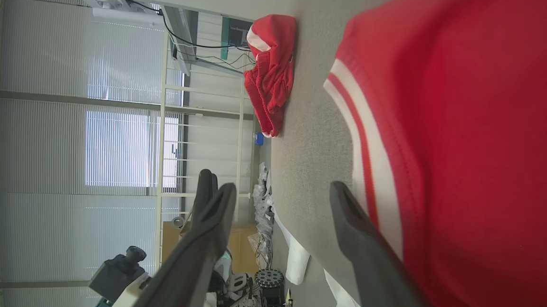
Prompt: How far are the surface at x=544, y=167 and the garment at x=476, y=144 from each other (metres)?
Response: 0.02 meters

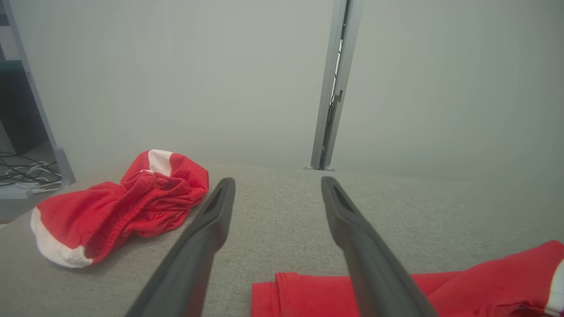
Prompt: How far are the surface at x=69, y=71 and the surface at x=331, y=297 from each other (metres)?
Response: 0.93 meters

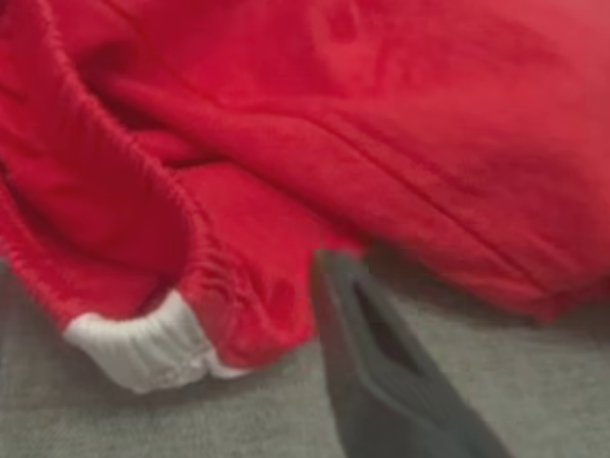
Prompt: How far are the surface at x=561, y=92 and the garment at x=297, y=79 from each other (metres)?
Response: 0.05 meters

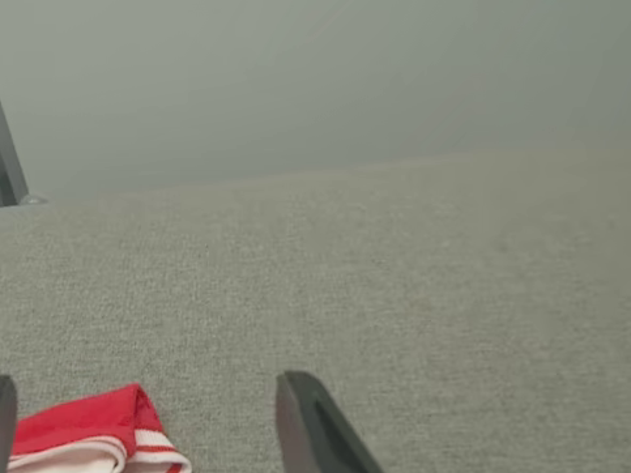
Prompt: How far are the surface at x=409, y=413 and the surface at x=553, y=275 from each other (metres)?
Response: 0.10 meters

